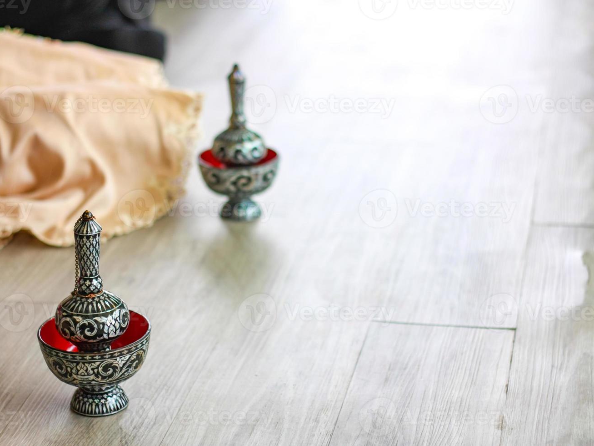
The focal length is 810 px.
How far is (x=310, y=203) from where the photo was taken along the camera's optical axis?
91.6 inches

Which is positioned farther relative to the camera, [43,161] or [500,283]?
[43,161]

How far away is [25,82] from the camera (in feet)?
7.64

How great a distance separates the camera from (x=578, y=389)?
1.46 m

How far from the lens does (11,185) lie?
2160 mm

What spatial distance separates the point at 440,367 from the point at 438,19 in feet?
10.1

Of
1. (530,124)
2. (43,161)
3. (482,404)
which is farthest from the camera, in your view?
(530,124)

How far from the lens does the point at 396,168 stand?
254 centimetres

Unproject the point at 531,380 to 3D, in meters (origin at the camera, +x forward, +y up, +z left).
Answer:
(1.49, -0.29, -0.43)

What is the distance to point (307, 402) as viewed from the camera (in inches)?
56.9

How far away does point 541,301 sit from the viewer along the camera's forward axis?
5.81ft

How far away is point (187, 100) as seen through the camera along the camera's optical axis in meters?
2.43

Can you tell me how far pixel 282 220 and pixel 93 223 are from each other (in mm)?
981

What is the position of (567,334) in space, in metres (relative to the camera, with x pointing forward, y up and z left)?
(1.64, -0.22, -0.54)

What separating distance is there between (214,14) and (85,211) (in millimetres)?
3295

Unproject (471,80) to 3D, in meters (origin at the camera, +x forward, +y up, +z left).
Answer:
(3.33, 0.58, -0.71)

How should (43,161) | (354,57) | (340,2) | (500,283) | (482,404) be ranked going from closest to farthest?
(482,404)
(500,283)
(43,161)
(354,57)
(340,2)

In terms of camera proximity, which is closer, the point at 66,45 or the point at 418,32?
the point at 66,45

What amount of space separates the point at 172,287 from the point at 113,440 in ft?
1.86

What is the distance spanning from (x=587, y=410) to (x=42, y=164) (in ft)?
4.94

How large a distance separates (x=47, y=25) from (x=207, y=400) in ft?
6.53

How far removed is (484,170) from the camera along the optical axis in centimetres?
251

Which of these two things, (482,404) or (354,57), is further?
(354,57)
